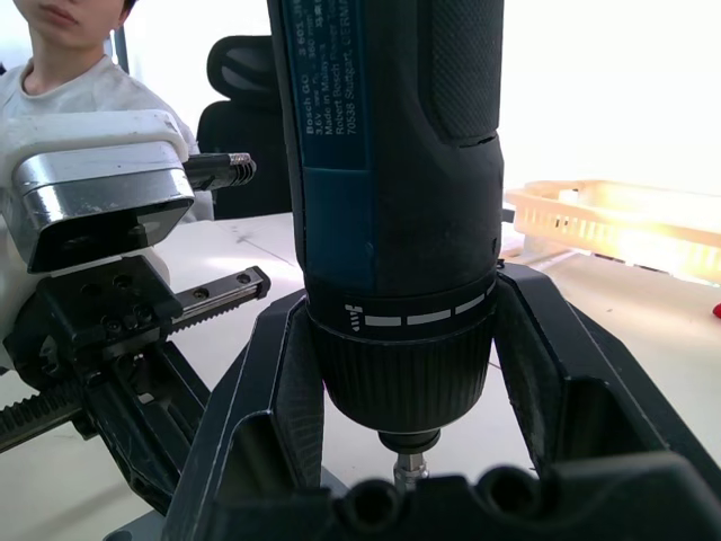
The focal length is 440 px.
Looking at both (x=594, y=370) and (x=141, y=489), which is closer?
(x=594, y=370)

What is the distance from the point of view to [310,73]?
2.47 inches

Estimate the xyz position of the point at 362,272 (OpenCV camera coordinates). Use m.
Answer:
(0.000, 0.000, 0.071)

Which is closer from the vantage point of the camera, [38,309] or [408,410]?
[408,410]

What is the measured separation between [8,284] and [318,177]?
108 millimetres

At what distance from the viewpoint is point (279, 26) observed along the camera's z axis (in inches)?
2.48

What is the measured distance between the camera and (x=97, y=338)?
0.128 metres

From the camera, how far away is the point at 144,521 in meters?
0.118

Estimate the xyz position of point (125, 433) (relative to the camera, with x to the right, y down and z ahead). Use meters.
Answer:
(-0.068, 0.046, 0.124)

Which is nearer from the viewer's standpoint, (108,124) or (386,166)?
(386,166)

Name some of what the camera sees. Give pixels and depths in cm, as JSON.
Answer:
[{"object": "seated person", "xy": [68, 56], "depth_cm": 79.6}]

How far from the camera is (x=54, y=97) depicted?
0.812m

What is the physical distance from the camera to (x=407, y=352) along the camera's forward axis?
0.076 metres

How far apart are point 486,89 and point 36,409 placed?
16.1 centimetres

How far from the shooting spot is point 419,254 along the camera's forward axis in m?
0.069

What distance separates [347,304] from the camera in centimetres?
7.5
